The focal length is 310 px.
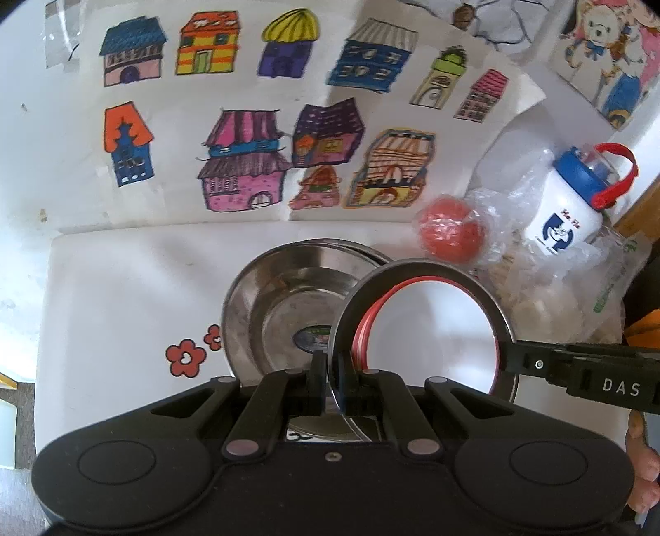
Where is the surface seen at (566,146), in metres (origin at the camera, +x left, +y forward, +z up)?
(-0.297, 0.280, 0.174)

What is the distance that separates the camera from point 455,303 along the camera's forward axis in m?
0.17

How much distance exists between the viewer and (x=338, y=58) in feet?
0.56

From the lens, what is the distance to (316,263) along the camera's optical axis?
25.6 centimetres

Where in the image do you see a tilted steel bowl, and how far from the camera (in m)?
[421,268], 0.173 m

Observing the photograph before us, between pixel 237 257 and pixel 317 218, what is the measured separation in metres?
0.09

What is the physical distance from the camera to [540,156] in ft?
0.94

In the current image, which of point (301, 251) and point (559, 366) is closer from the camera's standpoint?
point (559, 366)

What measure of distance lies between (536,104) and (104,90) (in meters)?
0.39

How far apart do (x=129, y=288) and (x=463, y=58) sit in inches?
13.28

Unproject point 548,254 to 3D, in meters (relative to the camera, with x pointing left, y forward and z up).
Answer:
(-0.258, 0.304, 0.035)

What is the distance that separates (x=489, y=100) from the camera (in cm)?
22.3

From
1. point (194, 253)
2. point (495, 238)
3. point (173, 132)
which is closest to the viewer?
point (173, 132)

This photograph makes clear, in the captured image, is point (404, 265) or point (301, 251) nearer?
point (404, 265)

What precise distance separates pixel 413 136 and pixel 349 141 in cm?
6.1

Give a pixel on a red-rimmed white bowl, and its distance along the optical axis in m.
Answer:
[433,330], 0.170 m

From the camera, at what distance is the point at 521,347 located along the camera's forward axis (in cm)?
16.1

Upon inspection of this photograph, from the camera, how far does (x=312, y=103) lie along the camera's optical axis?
20.0 cm

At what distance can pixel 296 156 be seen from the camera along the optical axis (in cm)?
24.1
